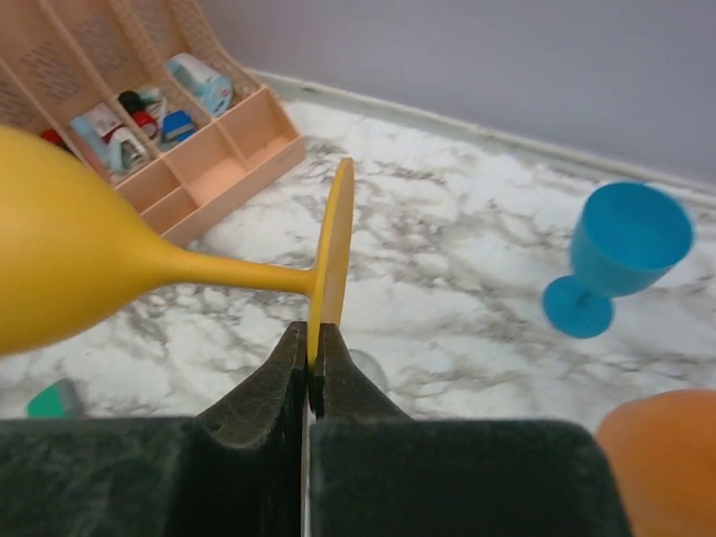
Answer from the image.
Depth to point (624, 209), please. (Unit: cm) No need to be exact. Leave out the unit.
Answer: 42
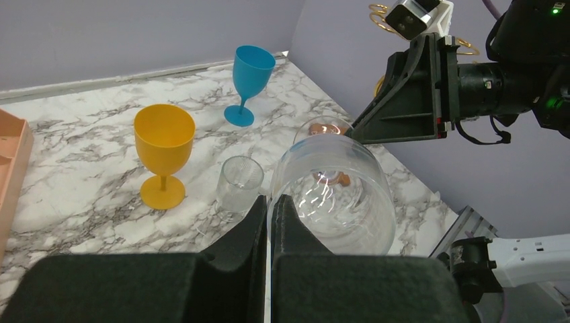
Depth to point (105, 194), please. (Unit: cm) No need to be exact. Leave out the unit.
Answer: 48
